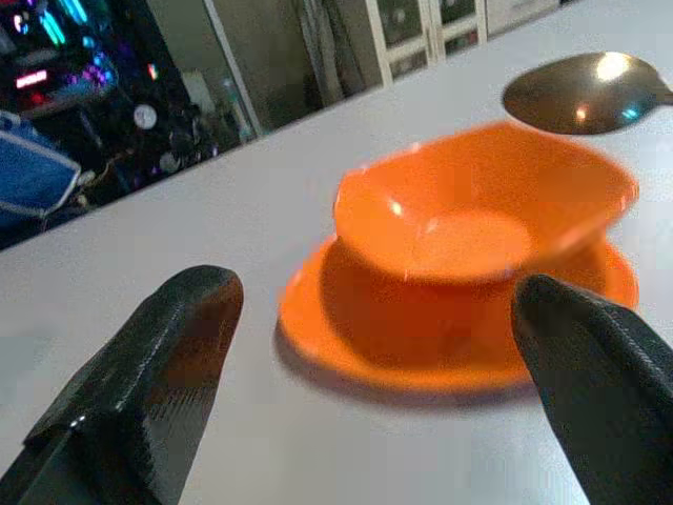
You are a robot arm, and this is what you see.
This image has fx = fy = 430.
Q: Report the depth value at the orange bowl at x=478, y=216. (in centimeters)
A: 33.7 centimeters
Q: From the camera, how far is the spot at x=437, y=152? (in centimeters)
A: 35.4 centimeters
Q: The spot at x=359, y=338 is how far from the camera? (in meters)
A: 0.272 meters
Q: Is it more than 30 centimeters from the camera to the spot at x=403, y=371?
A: no
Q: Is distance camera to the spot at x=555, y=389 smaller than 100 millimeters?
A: yes
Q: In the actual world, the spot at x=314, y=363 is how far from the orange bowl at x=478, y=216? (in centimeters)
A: 17.2 centimeters
